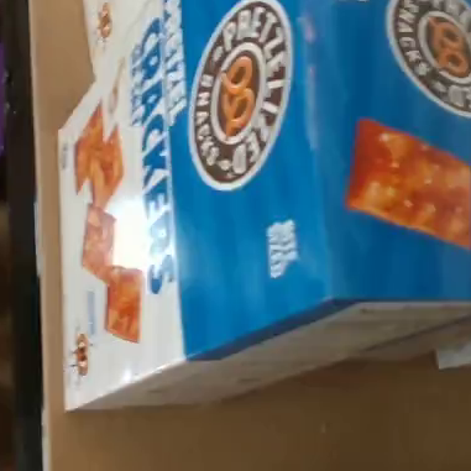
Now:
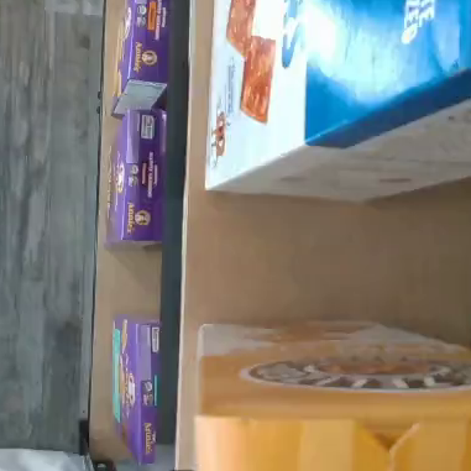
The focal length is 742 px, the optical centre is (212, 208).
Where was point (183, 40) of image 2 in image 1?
[30, 268]
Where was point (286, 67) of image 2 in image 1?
[155, 293]
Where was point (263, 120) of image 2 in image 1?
[135, 340]
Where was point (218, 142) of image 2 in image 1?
[79, 363]
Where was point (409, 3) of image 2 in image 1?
[272, 247]
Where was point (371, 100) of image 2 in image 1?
[248, 321]
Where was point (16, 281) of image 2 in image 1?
out of view
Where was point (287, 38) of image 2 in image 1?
[154, 268]
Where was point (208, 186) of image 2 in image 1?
[69, 408]
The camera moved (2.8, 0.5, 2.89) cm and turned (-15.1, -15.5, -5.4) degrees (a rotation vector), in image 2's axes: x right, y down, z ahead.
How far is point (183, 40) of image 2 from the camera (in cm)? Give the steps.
In image 1: (30, 268)
Lens distortion: small
With the camera's turn undone = (30, 268) rotated by (15.1, 15.5, 5.4) degrees = (238, 63)
Disparity in x = 238 - 183 = 55 px
Pixels from centre = 238 - 212 = 26 px
Depth = (focal length * move right - pixels from centre * move ahead) / disparity = (742 * 2.8 - 26 * 2.89) / 55 = (2077.6 - 75.14) / 55 = 2002.46 / 55 = 36.4 cm
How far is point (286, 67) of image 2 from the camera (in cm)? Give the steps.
In image 1: (155, 293)
Lens distortion: small
With the camera's turn undone = (155, 293) rotated by (15.1, 15.5, 5.4) degrees = (360, 99)
Disparity in x = 360 - 286 = 74 px
Pixels from centre = 360 - 212 = 148 px
Depth = (focal length * move right - pixels from centre * move ahead) / disparity = (742 * 2.8 - 148 * 2.89) / 74 = (2077.6 - 427.72) / 74 = 1649.88 / 74 = 22.3 cm
